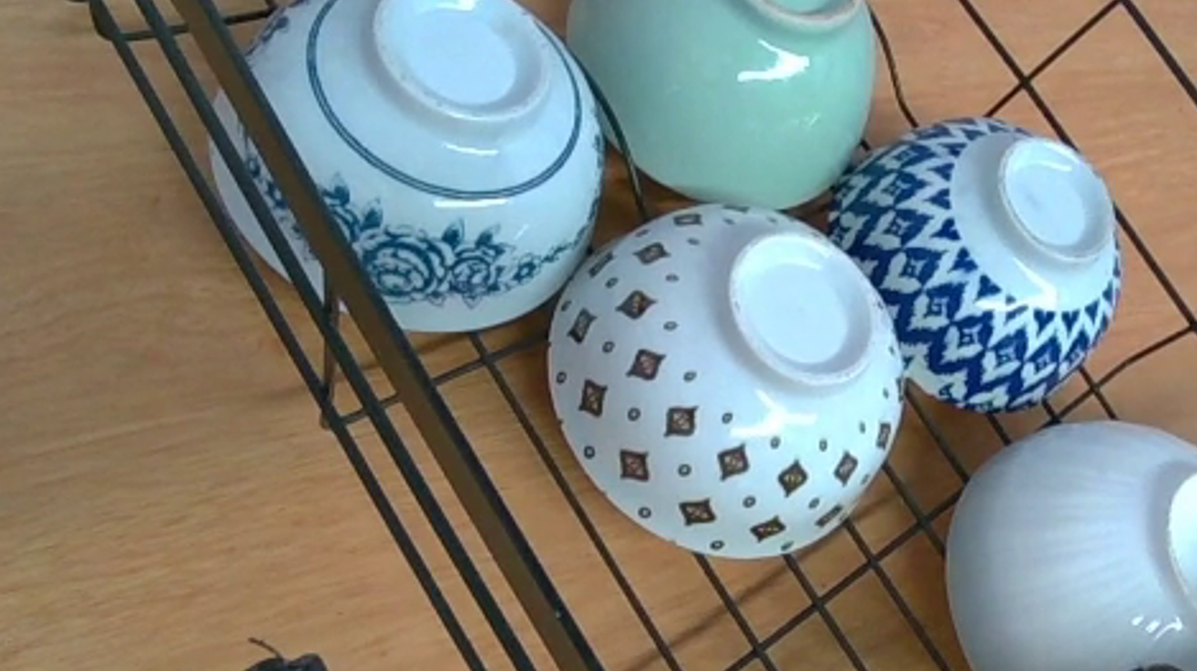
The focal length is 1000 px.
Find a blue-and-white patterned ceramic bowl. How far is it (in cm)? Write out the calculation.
Pixel: (976, 220)
Endpoints: (922, 128), (1061, 378)
Size in the image = sqrt((1061 - 922)^2 + (378 - 128)^2) = 286 px
Real size ≈ 10.1 cm
Depth = focal length * real size / size in the image = 1000 * 10.1 / 286 = 35.3 cm
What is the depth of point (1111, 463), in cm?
31.1
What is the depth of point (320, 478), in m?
0.288
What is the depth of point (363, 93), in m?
0.259
